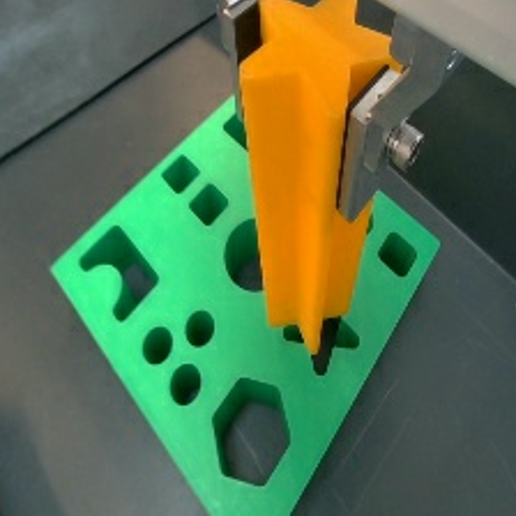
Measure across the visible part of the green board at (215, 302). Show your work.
Real size ≈ 23.5 cm
Edge pixels: (95, 226), (358, 393)
Size in the image = √((358 − 95)² + (393 − 226)²) = 312 px
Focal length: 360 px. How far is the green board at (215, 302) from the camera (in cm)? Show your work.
Depth = focal length × real size / size in the image = 360 × 23.5 / 312 = 27.1 cm
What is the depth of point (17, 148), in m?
0.405
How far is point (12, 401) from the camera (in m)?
0.290
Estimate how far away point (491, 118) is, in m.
0.303
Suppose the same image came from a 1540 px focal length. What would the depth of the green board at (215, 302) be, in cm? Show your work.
Depth = focal length × real size / size in the image = 1540 × 23.5 / 312 = 116.0 cm
